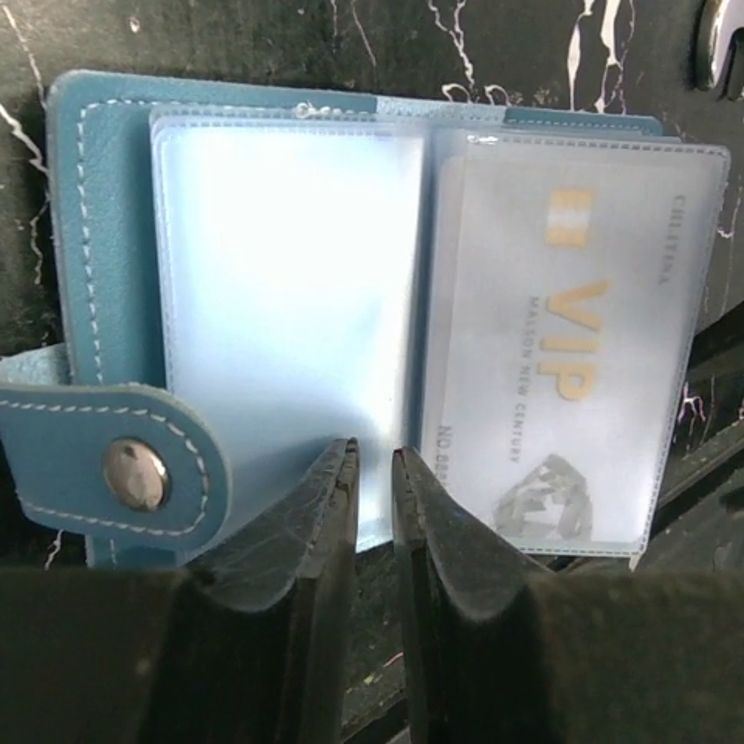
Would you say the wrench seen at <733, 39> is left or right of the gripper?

right

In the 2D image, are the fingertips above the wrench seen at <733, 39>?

no

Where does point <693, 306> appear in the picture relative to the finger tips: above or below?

above

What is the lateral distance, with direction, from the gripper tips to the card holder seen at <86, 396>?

35 millimeters to the left

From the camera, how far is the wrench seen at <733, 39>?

approximately 205 millimeters

